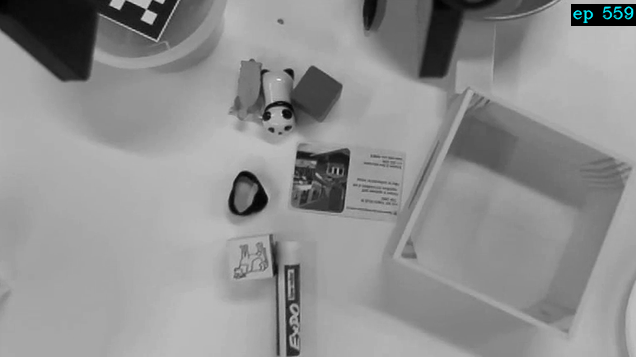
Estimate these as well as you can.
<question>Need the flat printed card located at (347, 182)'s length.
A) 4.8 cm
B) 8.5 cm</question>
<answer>B</answer>
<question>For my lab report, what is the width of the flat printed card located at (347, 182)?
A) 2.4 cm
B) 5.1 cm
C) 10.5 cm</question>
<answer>B</answer>
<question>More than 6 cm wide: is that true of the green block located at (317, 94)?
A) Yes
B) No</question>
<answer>B</answer>
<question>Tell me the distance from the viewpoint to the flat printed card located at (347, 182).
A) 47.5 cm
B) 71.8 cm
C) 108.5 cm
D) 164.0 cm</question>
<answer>A</answer>
